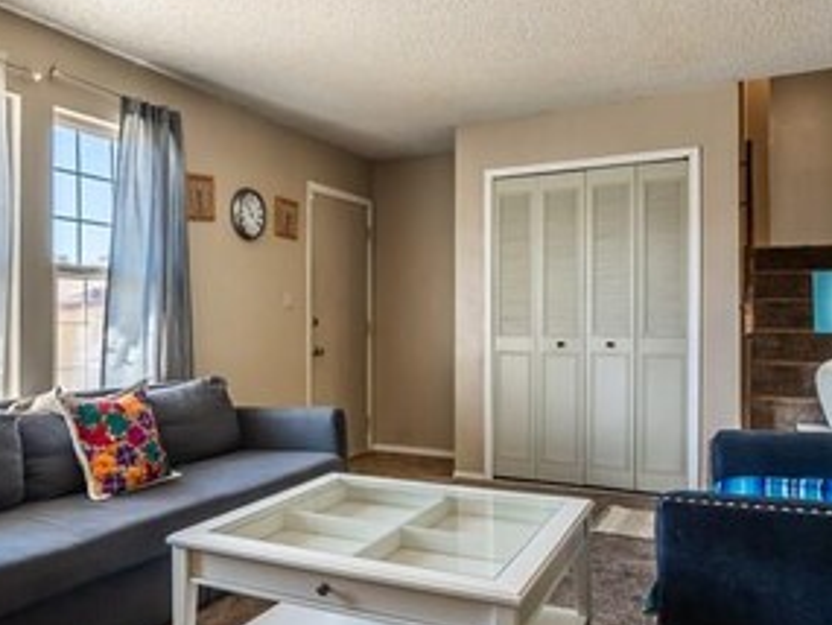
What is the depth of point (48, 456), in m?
2.820
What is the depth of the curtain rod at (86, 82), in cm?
361.7
